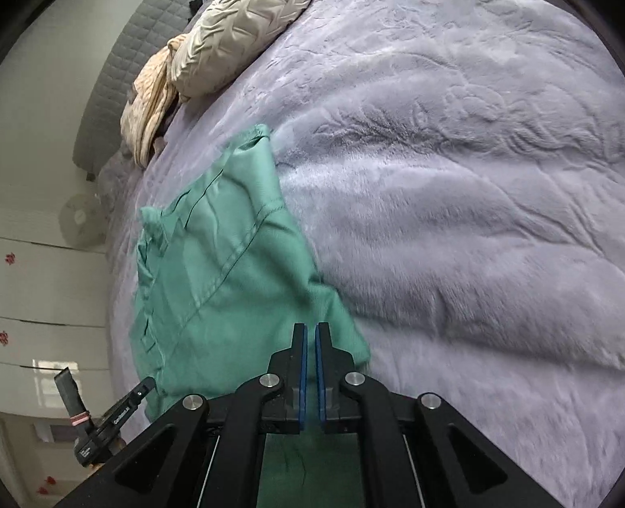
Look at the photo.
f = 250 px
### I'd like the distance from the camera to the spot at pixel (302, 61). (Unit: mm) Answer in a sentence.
Measured from the camera, the spot at pixel (302, 61) is 188 mm away.

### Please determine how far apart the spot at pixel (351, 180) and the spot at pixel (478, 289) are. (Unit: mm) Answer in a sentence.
The distance separating the spot at pixel (351, 180) and the spot at pixel (478, 289) is roughly 89 mm.

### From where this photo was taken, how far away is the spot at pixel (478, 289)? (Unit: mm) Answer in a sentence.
The spot at pixel (478, 289) appears at a camera distance of 86 mm.

